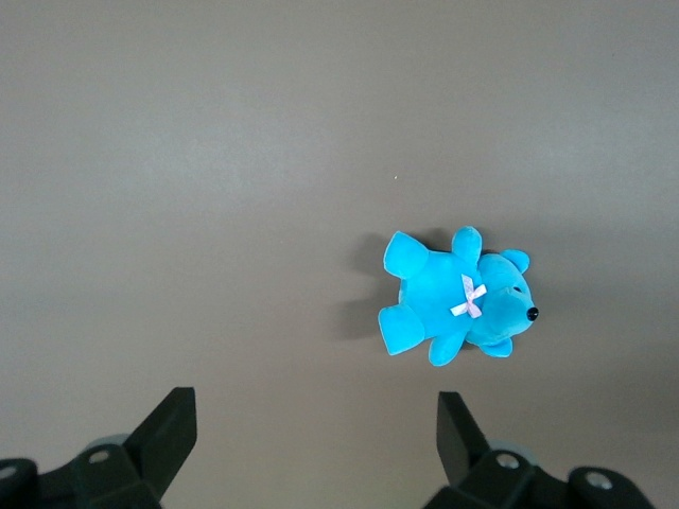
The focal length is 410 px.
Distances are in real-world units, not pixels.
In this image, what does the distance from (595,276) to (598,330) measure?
0.074 m

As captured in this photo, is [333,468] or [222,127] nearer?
[222,127]

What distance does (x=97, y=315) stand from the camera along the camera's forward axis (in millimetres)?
572

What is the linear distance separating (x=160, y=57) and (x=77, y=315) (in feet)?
1.201

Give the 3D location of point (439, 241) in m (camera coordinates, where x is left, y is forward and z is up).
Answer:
(-0.129, 0.547, 0.025)

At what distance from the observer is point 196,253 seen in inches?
21.74

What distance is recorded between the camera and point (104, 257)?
1.829ft

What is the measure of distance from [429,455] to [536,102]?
1.679 feet

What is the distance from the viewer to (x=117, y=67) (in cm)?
51.4

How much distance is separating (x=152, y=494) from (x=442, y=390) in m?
0.567

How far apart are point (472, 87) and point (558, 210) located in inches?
7.43

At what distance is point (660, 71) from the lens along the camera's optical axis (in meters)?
0.488

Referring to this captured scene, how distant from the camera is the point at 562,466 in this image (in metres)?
0.608

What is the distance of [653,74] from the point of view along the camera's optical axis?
1.606 feet

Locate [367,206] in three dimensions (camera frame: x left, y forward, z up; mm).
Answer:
(-32, 530, 69)

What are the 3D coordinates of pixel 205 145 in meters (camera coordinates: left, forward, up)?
(0.176, 0.527, 0.147)

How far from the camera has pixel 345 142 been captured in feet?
1.701

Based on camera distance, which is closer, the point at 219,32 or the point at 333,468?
the point at 219,32

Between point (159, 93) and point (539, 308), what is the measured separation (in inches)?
22.70

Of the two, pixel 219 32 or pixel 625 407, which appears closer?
pixel 219 32

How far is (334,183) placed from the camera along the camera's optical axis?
1.734 ft
